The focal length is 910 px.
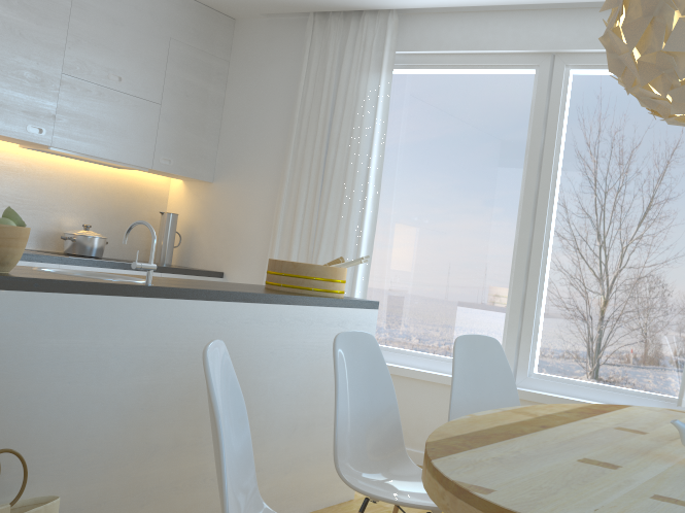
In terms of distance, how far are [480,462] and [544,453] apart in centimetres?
26

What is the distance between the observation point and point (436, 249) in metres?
5.50

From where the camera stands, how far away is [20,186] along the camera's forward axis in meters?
5.47

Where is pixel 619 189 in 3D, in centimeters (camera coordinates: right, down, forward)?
(152, -37, 495)

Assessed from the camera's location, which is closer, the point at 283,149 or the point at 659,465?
the point at 659,465

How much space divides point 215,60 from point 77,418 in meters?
3.82

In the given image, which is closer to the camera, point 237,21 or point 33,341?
point 33,341

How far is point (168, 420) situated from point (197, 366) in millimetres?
219

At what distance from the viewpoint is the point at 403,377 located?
17.9 ft

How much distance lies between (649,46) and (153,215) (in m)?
4.63

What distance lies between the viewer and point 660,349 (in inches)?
188

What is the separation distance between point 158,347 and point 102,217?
3.11 meters

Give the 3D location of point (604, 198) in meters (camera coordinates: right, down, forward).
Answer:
(1.45, -0.32, 4.99)

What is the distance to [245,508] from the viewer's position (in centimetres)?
212

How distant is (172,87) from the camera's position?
5898 mm

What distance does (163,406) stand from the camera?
3.19m

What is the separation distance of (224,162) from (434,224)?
1.64 metres

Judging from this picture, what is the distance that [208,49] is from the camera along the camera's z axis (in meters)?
6.15

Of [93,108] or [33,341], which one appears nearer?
[33,341]

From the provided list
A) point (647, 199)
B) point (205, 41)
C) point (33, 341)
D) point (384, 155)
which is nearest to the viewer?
point (33, 341)

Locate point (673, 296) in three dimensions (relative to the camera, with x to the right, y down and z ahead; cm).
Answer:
(174, 21, 476)

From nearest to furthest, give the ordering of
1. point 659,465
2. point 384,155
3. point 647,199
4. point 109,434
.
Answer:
point 659,465 → point 109,434 → point 647,199 → point 384,155

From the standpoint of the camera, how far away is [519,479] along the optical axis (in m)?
1.79
